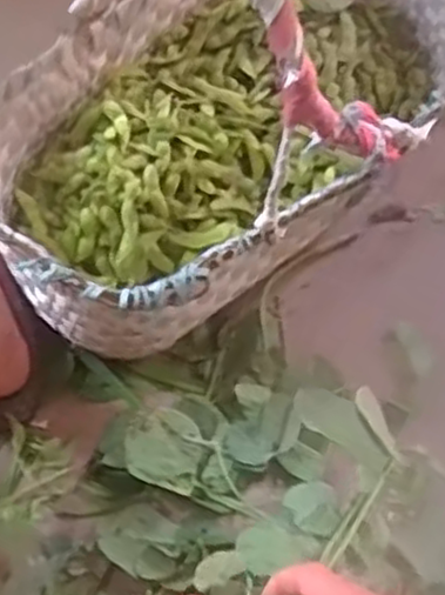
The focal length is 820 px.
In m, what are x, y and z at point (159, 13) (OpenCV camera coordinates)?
(-0.061, -0.274, 0.787)

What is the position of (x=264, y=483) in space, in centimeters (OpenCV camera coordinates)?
(3.7, 16.4, 72.6)

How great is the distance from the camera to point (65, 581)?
0.680 m

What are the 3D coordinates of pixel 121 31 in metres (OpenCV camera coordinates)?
(-0.093, -0.245, 0.750)

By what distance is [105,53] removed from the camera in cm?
75.6

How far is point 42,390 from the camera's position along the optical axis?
2.438 feet

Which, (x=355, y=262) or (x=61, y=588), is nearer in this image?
(x=61, y=588)

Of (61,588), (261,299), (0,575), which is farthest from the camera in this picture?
(261,299)

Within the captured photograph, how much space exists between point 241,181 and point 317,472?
272mm

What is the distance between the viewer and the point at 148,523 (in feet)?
2.306

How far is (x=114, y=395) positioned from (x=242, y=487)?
14.2cm

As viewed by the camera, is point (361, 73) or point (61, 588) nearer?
point (61, 588)

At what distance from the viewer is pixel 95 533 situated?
2.280ft

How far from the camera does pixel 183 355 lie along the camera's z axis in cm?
76.6

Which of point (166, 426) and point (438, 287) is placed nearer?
point (166, 426)

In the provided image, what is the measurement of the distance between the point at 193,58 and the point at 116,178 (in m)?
0.169

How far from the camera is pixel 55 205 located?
0.744m

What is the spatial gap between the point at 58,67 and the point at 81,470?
1.173 feet

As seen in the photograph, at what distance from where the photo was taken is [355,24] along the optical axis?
2.685 ft

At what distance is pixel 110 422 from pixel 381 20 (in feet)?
1.677

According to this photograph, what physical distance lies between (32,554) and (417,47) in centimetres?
63.9

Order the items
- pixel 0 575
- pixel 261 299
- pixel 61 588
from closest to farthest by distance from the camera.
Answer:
pixel 0 575 → pixel 61 588 → pixel 261 299

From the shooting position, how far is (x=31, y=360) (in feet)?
2.391
